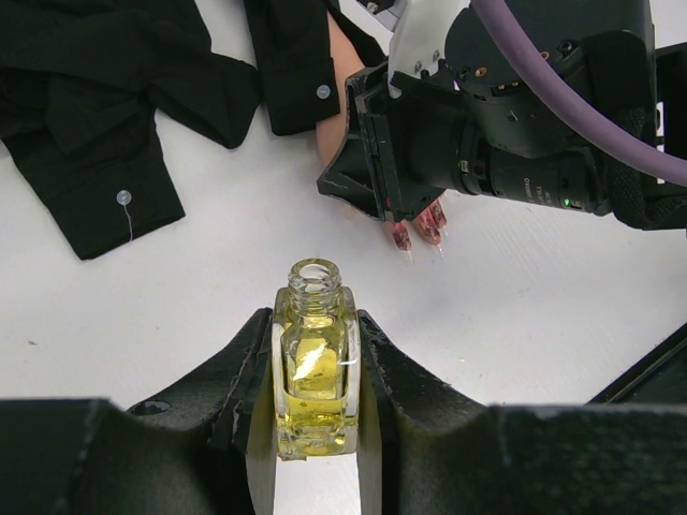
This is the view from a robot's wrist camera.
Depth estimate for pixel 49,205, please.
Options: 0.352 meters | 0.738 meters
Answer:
0.352 meters
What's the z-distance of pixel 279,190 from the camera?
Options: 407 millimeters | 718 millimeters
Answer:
407 millimeters
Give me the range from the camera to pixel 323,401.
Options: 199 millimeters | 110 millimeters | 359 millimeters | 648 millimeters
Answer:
110 millimeters
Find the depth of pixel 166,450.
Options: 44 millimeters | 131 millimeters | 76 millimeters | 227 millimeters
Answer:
44 millimeters
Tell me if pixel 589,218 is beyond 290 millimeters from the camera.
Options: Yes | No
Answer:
Yes
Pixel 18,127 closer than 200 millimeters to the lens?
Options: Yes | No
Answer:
No
